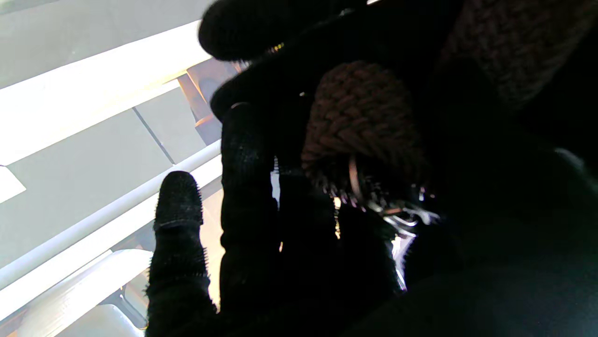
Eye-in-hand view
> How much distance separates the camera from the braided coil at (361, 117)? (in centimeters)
The depth is 8 cm.
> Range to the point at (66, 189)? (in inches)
It's roughly 11 in from the lens.
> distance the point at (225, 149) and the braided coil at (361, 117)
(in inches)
I get 2 in.
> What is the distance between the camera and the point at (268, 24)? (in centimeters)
The camera is 8 cm from the point at (268, 24).
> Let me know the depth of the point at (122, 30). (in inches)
Somewhere near 12 in.
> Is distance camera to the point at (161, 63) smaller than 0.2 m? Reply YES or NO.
NO
